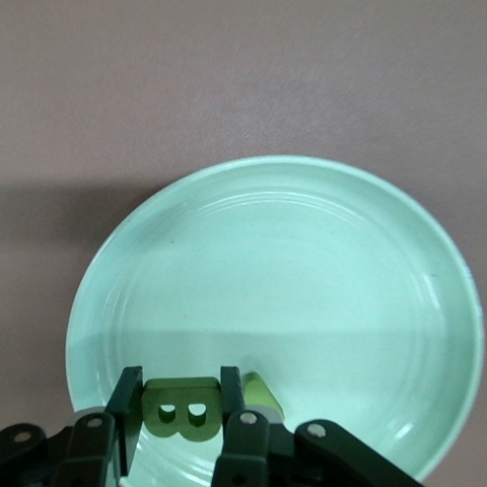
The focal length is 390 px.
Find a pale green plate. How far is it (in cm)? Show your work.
Location: (297, 271)
Edges: (91, 262), (482, 341)
Apparent size = √((482 - 91)² + (341 - 262)²) = 399 px
Physical size ≈ 18.3 cm
Depth = focal length · physical size / apparent size = 390 · 18.3 / 399 = 17.9 cm
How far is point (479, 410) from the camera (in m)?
0.216
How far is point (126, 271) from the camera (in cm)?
19.0
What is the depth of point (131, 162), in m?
0.190
